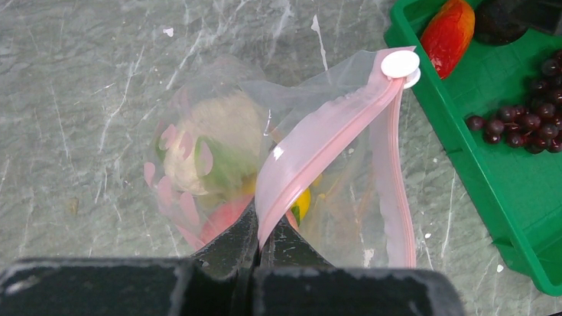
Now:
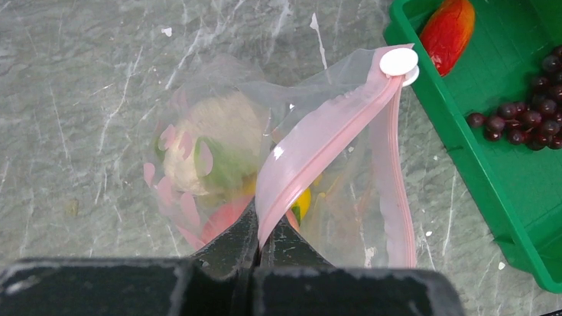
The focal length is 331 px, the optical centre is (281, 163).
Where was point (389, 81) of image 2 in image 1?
[390, 83]
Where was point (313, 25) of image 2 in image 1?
[314, 27]
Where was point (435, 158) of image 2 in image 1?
[434, 160]
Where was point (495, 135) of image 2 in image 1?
[494, 138]
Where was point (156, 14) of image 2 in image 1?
[158, 14]
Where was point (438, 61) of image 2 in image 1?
[438, 64]
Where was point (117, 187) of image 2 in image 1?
[117, 187]
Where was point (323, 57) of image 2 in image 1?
[323, 58]
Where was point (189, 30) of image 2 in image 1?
[190, 30]
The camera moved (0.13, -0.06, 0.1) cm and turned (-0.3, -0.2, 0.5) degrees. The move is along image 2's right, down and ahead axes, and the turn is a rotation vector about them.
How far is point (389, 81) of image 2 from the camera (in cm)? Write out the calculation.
Match in image 1: (390, 83)
Lens distortion: small
Corrected for the turn = (390, 83) rotated by (0.3, 0.2, -0.5) degrees = (391, 80)
Shift in x = 391 - 389 = 2 px, too small to triangulate
Depth ≈ 13.1 cm
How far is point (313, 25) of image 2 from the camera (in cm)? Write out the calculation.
Match in image 1: (314, 27)
Lens distortion: small
Corrected for the turn = (314, 27) rotated by (0.3, 0.2, -0.5) degrees = (314, 25)
Shift in x = 314 - 313 = 1 px, too small to triangulate
Depth ≈ 40.9 cm
